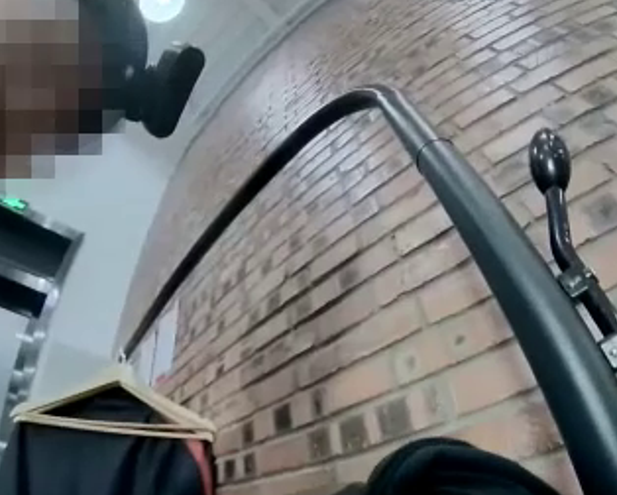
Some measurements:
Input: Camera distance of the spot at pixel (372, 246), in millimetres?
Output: 515mm
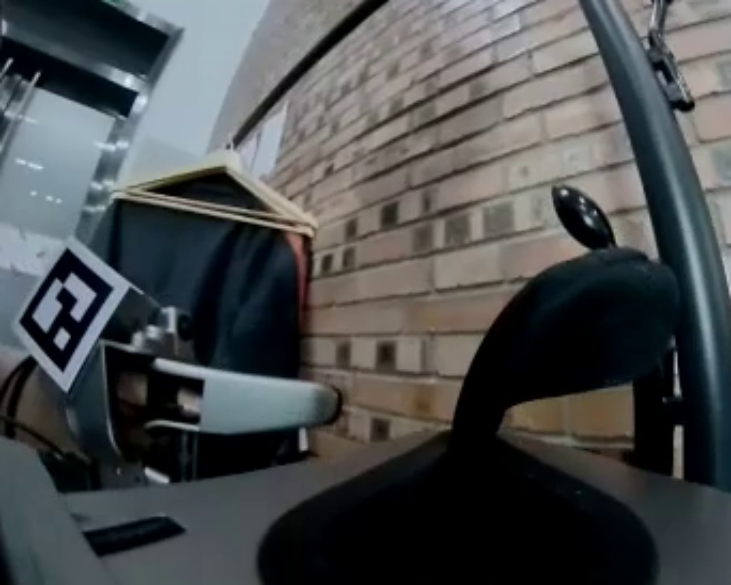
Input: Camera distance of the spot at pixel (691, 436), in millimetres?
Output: 81mm
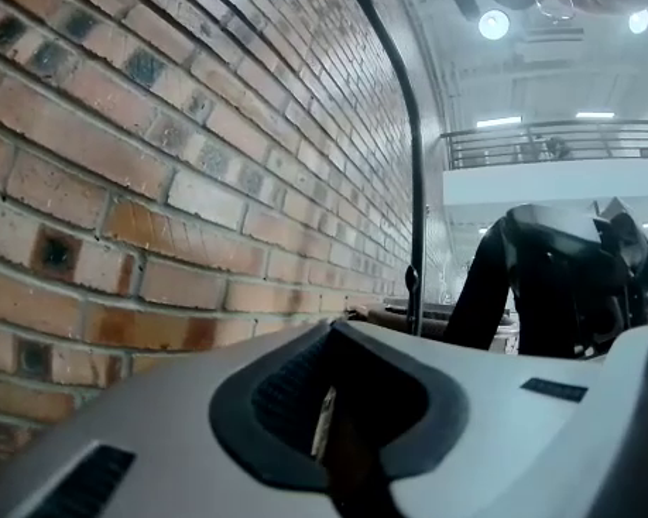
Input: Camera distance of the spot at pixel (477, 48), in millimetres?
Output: 2584mm
